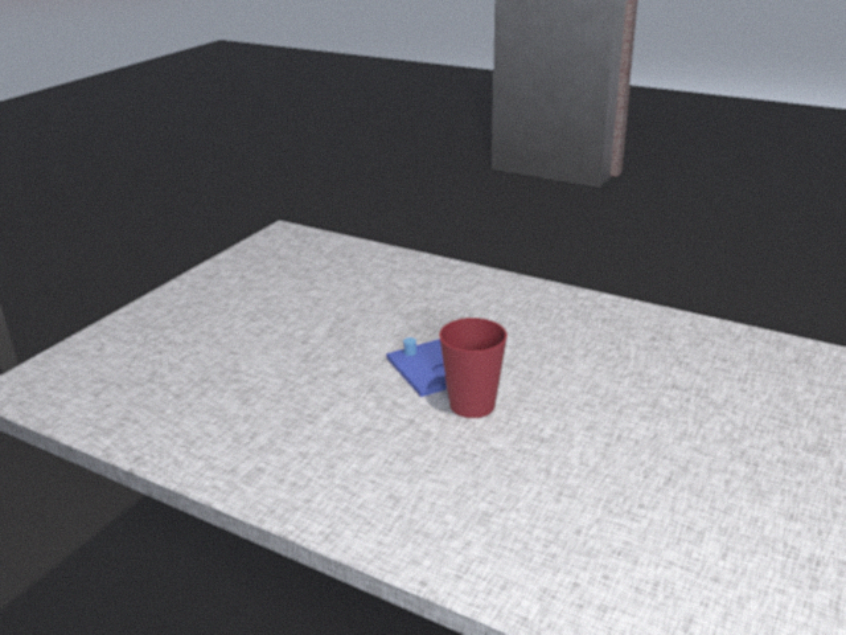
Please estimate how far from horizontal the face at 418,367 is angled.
Approximately 0°.

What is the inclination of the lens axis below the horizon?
Approximately 29°.

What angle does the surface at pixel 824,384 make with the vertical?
Approximately 90°.

